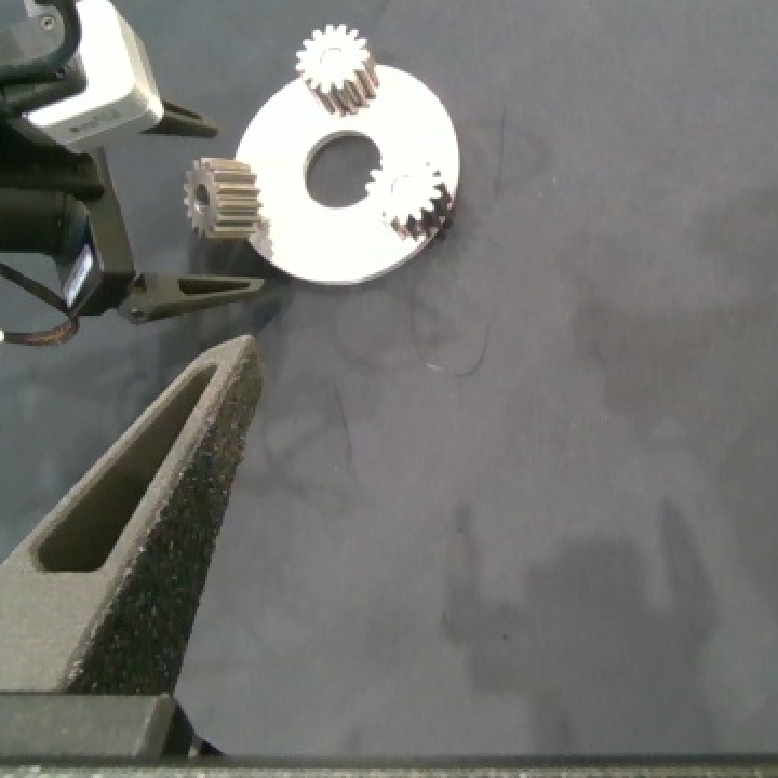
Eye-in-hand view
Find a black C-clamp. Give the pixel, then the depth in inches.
I don't see the black C-clamp anywhere in the frame.
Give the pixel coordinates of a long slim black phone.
No long slim black phone in view, so I can't say.
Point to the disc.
(314,243)
